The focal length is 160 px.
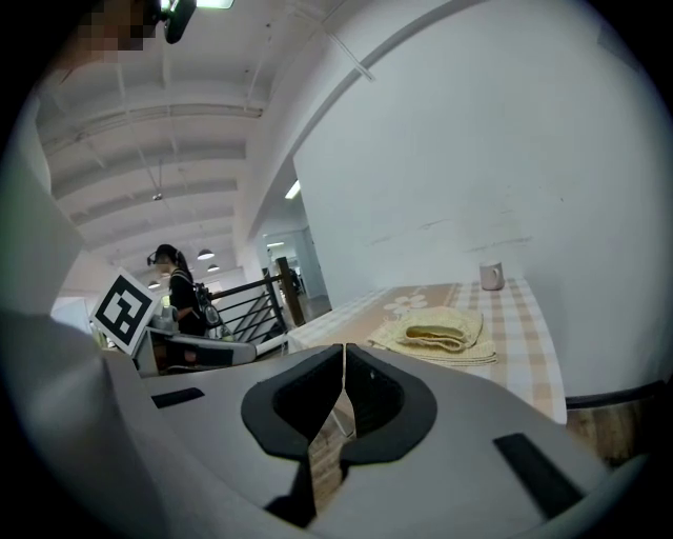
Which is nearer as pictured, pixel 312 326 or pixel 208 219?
pixel 312 326

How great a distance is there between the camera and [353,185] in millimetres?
931

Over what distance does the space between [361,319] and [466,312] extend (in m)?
0.356

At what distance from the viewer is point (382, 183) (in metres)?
0.787

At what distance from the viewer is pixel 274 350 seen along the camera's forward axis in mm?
2415

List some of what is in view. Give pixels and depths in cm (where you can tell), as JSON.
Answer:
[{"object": "person", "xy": [174, 286]}, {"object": "pants", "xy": [442, 330], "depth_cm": 28.1}]

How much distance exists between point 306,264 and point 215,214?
337.8 centimetres

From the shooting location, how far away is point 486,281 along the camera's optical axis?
0.443m

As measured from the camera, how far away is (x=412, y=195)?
68.5cm

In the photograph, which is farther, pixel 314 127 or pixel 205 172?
pixel 205 172

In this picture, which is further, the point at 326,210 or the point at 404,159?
the point at 326,210

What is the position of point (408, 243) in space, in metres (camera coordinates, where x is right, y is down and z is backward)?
(0.333, -0.123, -0.767)

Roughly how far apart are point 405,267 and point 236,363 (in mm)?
812

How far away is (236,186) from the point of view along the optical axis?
11.522 feet

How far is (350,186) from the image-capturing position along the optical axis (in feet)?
3.123

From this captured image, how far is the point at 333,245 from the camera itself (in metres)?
1.217

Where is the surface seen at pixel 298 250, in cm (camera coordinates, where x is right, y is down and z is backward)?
(-145.5, -58.9, -506.6)

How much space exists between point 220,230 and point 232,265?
1384mm
